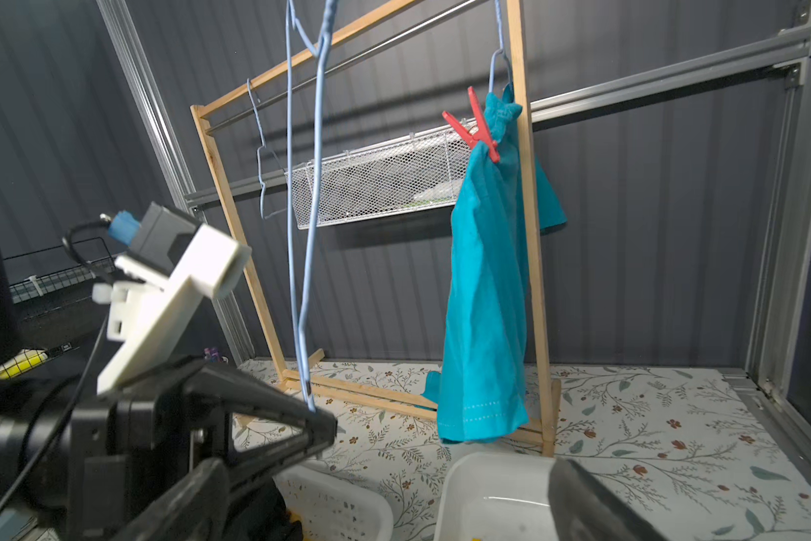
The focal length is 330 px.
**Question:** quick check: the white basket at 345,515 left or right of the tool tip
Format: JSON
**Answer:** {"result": "left"}

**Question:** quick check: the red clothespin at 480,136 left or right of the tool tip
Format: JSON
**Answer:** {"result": "right"}

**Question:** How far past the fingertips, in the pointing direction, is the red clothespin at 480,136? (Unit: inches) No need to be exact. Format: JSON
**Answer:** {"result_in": 9}

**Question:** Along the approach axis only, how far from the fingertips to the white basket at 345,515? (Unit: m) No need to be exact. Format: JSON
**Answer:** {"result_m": 0.18}

